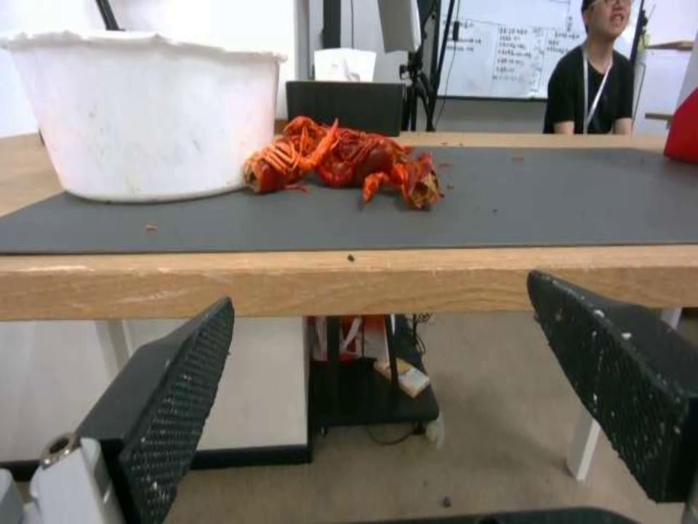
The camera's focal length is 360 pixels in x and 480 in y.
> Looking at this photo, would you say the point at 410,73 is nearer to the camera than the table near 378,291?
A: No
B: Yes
A
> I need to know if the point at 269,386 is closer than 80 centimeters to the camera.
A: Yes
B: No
B
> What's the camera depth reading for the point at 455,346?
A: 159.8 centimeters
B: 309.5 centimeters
A
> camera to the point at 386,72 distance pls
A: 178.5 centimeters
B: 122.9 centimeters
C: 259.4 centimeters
C
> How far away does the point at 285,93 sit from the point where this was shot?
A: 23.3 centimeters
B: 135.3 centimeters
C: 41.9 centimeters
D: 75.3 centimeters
D
